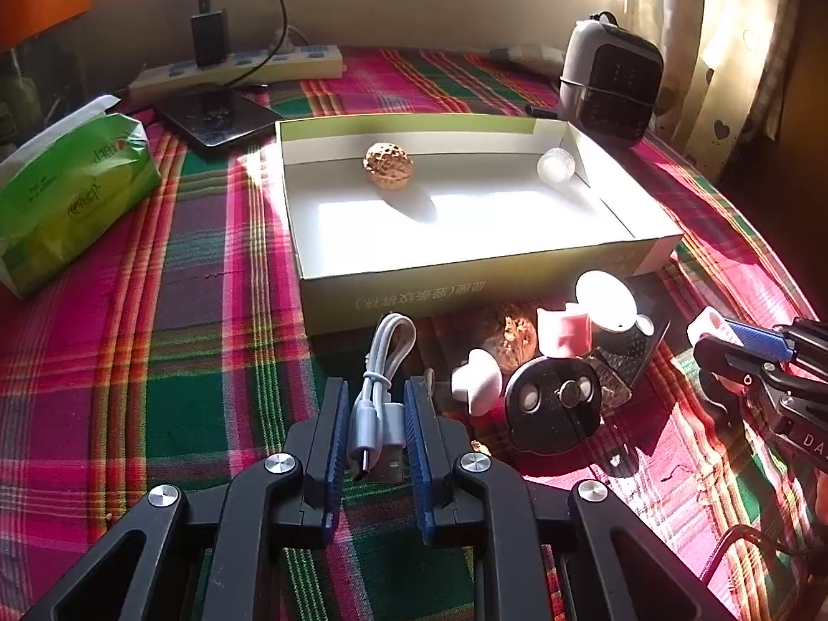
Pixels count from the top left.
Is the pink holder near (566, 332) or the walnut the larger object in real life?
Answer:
the walnut
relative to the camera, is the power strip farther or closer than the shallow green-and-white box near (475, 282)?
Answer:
farther
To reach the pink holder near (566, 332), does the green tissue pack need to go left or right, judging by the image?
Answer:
right
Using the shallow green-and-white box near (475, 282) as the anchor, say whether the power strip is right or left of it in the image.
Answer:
left
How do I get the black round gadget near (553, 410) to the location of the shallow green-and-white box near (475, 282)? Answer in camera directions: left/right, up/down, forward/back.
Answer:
1.0 inches to the left, 2.0 inches up, 1.2 inches forward
